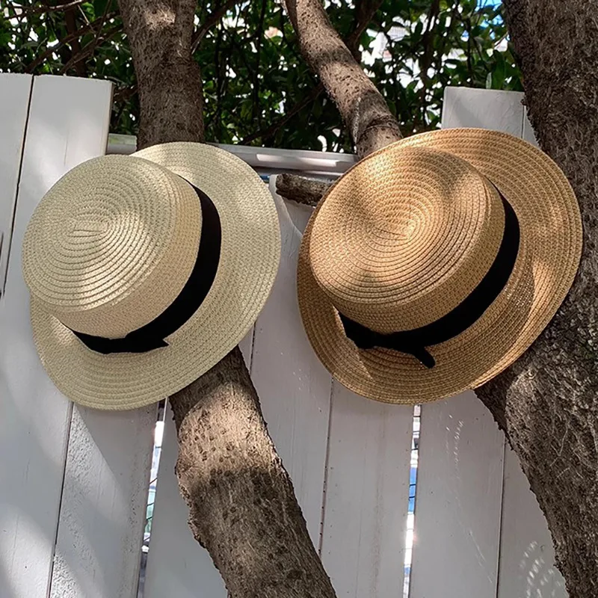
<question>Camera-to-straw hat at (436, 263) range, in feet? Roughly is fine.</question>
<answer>4 feet</answer>
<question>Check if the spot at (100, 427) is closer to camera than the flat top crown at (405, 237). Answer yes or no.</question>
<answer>no</answer>
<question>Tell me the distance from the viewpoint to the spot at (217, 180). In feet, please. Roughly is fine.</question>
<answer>5 feet</answer>
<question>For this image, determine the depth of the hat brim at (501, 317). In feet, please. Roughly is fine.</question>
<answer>4 feet</answer>
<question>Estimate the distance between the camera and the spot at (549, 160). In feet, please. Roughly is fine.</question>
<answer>4 feet</answer>
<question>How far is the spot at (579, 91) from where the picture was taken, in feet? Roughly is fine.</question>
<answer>4 feet</answer>
